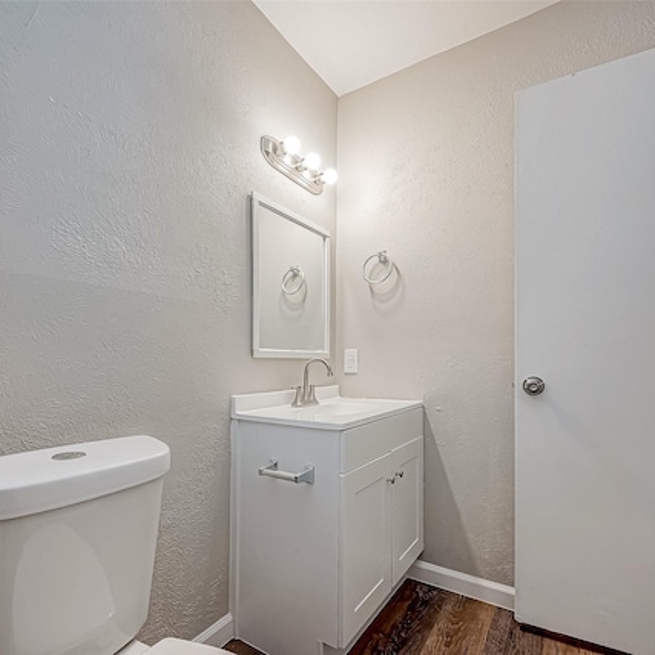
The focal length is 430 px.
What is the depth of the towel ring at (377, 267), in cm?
196.3
